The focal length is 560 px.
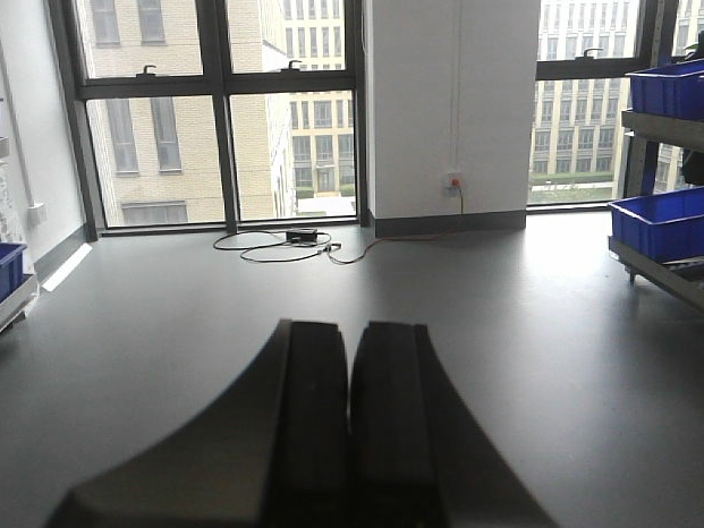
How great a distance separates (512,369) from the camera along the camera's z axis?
5.893 ft

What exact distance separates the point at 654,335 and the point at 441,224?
131.5 centimetres

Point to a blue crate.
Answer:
(2, 273)

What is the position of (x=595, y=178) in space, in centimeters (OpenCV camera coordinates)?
(146.9, -51.9, 341.5)

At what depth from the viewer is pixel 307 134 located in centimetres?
319.1

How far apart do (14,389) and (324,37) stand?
88.88 inches

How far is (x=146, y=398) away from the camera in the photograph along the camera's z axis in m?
1.715

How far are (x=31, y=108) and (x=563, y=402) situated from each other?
2.579 metres

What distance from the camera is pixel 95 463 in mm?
1457

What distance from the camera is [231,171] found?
315.1 cm

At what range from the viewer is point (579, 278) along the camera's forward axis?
2449 mm

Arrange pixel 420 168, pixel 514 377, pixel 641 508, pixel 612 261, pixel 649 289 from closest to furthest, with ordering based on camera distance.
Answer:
1. pixel 641 508
2. pixel 514 377
3. pixel 649 289
4. pixel 612 261
5. pixel 420 168

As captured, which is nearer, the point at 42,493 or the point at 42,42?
the point at 42,493

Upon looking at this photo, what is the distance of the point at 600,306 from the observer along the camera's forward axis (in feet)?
7.183

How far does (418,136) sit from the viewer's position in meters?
2.919

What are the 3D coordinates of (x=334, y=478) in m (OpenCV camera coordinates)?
(-0.002, 0.029, 0.078)

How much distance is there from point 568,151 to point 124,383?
2.740 metres
